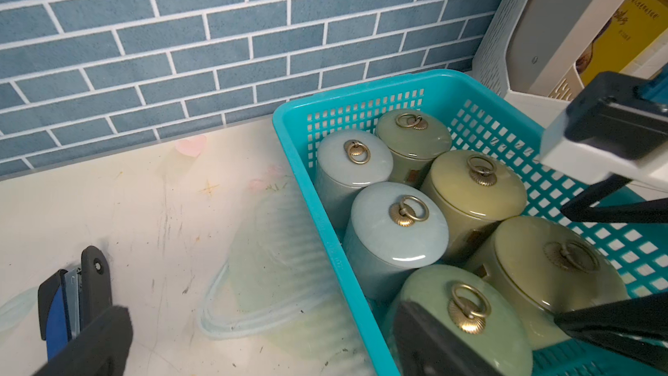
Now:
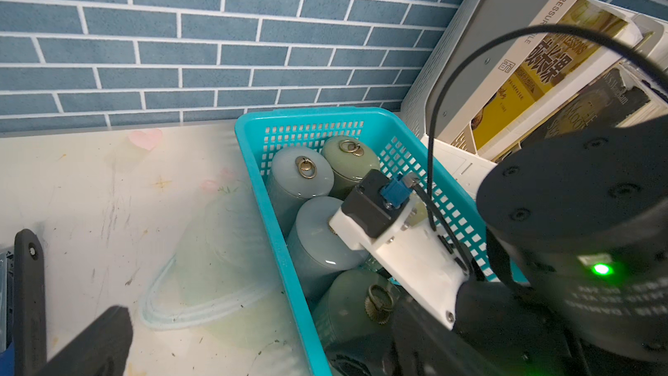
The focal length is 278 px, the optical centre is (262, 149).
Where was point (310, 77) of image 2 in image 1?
[354, 52]
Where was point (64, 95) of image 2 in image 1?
[115, 117]
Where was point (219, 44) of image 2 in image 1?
[249, 37]
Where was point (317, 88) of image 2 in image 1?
[364, 62]
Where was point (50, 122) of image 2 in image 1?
[108, 144]
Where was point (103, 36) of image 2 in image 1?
[138, 53]
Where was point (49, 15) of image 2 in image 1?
[89, 45]
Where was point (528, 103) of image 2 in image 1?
[665, 22]
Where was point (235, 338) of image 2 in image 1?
[299, 348]
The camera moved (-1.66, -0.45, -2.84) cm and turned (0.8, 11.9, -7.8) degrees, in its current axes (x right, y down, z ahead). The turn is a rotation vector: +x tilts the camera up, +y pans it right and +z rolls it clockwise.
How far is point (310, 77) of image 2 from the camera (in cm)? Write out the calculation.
In image 1: (354, 52)
Lens distortion: small
Corrected for the turn = (354, 52) rotated by (-0.8, -11.9, 7.8) degrees = (304, 70)
Disparity in y = 70 - 77 = -7 px, too small to triangulate
Depth by eye ≈ 54.4 cm
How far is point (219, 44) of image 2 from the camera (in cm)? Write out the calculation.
In image 1: (249, 37)
Lens distortion: small, but non-square pixels can throw off triangulation
Depth by eye ≈ 44.7 cm
